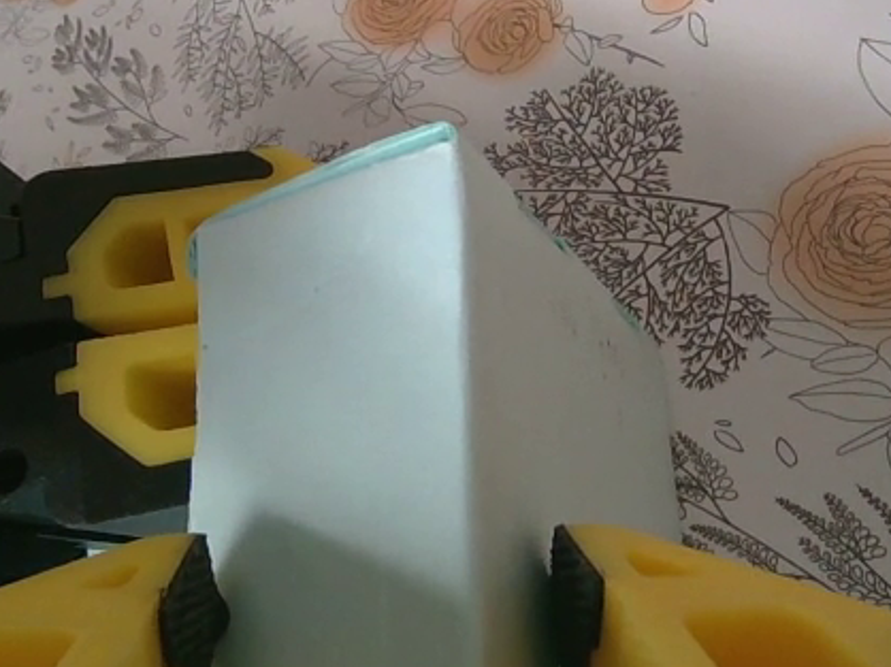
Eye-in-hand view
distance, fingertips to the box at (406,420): 1.9 cm
